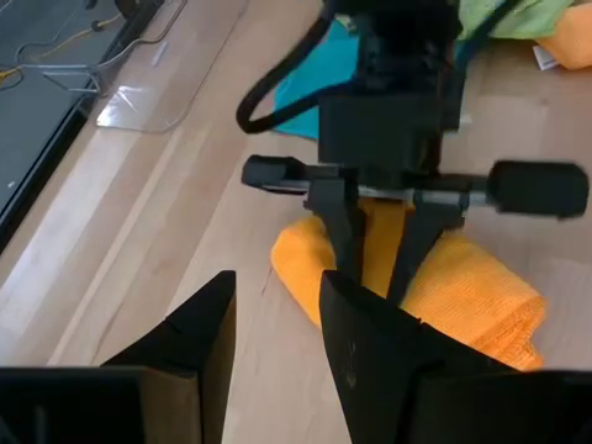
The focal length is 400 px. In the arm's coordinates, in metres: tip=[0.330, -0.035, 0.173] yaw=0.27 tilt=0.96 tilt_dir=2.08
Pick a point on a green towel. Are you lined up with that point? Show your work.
Green towel: at (529, 24)
Going straight down, the gripper lands at: (349, 403)
Gap right in the picture ≈ 0.177 m
Gap up in the picture ≈ 0.253 m
Picture right, in the arm's axes = (cos(yaw), sin(yaw)) = (cos(0.27), sin(0.27)) = (0.964, 0.267)
Picture up, in the arm's axes = (-sin(yaw), cos(yaw)) = (-0.267, 0.964)
Move = gap right × picture right + gap up × picture up = 0.177 × (0.964, 0.267) + 0.253 × (-0.267, 0.964) = (0.103, 0.291) m
New position = tip + move = (0.330, -0.035) + (0.103, 0.291) = (0.433, 0.256) m
Distance to move = √(0.103² + 0.291²) = 0.309 m
Lined up (within 0.02 m)? 0.309 ≥ 0.02, so no
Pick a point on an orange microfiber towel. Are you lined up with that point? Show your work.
Orange microfiber towel: at (469, 296)
Going straight down, the gripper lands at: (349, 403)
Gap right in the picture ≈ 0.081 m
Gap up in the picture ≈ 0.051 m
Picture right, in the arm's axes = (cos(yaw), sin(yaw)) = (cos(0.27), sin(0.27)) = (0.964, 0.267)
Picture up, in the arm's axes = (-sin(yaw), cos(yaw)) = (-0.267, 0.964)
Move = gap right × picture right + gap up × picture up = 0.081 × (0.964, 0.267) + 0.051 × (-0.267, 0.964) = (0.064, 0.071) m
New position = tip + move = (0.330, -0.035) + (0.064, 0.071) = (0.394, 0.036) m
Distance to move = √(0.064² + 0.071²) = 0.096 m
Lined up (within 0.02 m)? 0.096 ≥ 0.02, so no
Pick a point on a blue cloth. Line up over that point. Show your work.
Blue cloth: at (327, 68)
Going straight down, the gripper lands at: (349, 403)
Gap right in the picture ≈ 0.023 m (measured in the arm's xy plane; from this camera angle, the point appears left of the landing spot)
Gap up in the picture ≈ 0.283 m
Picture right, in the arm's axes = (cos(yaw), sin(yaw)) = (cos(0.27), sin(0.27)) = (0.964, 0.267)
Picture up, in the arm's axes = (-sin(yaw), cos(yaw)) = (-0.267, 0.964)
Move = gap right × picture right + gap up × picture up = 0.023 × (0.964, 0.267) + 0.283 × (-0.267, 0.964) = (-0.053, 0.279) m
New position = tip + move = (0.330, -0.035) + (-0.053, 0.279) = (0.277, 0.244) m
Distance to move = √((-0.053)² + 0.279²) = 0.284 m
Lined up to begin with (within 0.02 m)? 0.284 ≥ 0.02, so no
